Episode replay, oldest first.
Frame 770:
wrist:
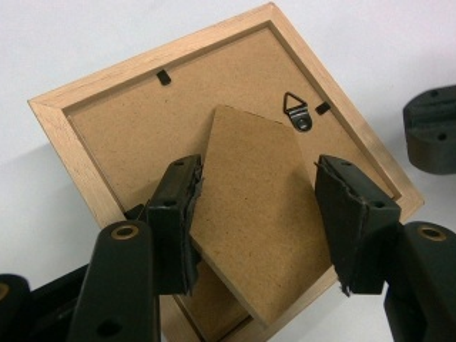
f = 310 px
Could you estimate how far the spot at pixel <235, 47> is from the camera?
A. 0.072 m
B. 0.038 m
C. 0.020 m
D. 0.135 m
D
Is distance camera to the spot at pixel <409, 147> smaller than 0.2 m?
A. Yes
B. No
A
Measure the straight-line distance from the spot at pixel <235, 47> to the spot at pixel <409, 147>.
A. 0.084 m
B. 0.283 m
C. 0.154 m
A
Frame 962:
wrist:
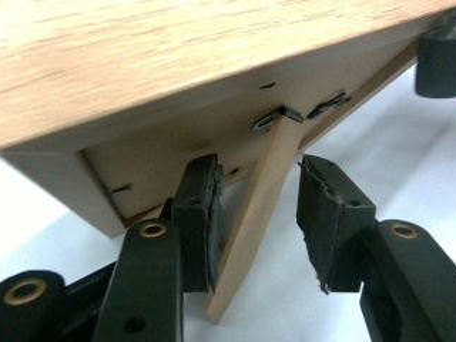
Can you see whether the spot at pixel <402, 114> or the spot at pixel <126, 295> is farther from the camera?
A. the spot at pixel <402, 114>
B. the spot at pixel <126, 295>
A
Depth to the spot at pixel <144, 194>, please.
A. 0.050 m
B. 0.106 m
B
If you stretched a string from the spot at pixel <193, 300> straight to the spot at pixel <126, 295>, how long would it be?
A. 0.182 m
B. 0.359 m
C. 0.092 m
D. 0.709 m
C
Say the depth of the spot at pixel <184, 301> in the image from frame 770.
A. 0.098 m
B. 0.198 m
A
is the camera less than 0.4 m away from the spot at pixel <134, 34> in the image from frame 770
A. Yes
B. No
A
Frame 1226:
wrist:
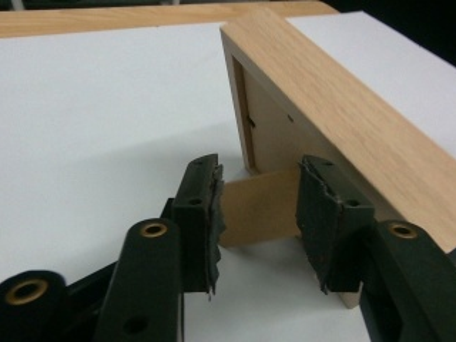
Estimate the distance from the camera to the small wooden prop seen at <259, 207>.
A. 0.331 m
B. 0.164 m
B
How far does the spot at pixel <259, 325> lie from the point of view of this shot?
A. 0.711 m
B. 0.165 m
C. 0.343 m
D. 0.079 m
B
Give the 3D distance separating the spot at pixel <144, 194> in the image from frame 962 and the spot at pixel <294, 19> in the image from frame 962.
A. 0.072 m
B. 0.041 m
A
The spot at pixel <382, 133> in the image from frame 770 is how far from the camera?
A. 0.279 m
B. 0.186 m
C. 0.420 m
B
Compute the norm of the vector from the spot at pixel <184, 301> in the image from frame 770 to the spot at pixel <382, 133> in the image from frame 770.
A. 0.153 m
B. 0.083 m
A
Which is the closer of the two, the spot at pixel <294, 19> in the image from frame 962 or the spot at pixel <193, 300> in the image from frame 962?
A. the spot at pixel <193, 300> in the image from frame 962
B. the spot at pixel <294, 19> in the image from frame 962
B
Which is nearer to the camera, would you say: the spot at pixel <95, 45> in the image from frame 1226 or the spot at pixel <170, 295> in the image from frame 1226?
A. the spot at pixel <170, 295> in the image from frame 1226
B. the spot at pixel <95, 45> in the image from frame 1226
A
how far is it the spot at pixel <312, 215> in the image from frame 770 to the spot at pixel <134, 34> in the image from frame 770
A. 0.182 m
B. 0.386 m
A
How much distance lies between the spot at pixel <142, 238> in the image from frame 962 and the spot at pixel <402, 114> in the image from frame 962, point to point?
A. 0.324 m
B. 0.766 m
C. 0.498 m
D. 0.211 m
D
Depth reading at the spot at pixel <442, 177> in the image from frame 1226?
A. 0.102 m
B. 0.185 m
A
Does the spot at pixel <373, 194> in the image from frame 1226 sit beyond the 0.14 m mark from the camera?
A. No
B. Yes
A
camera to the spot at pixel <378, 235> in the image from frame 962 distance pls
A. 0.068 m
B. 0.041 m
A
